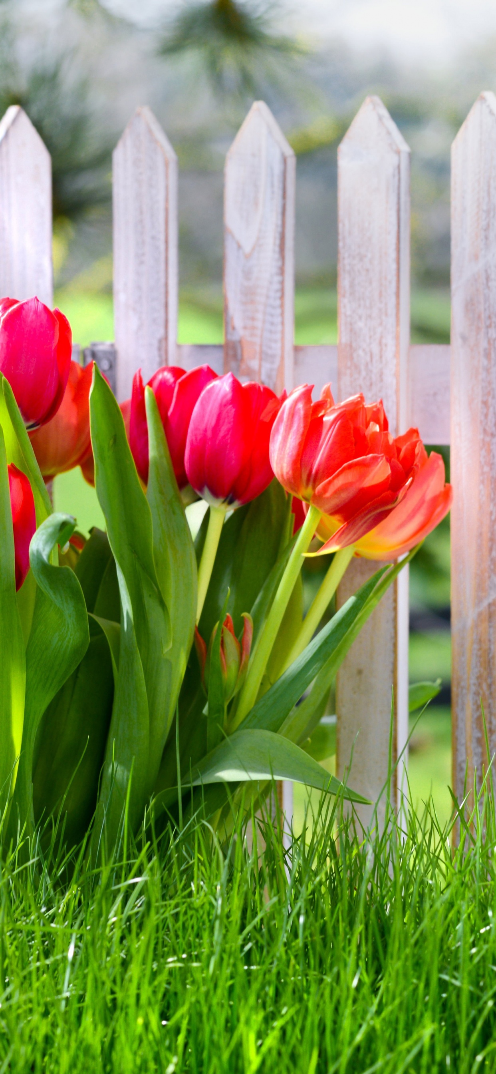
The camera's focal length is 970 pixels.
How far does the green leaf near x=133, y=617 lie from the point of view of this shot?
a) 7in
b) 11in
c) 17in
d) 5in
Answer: c) 17in
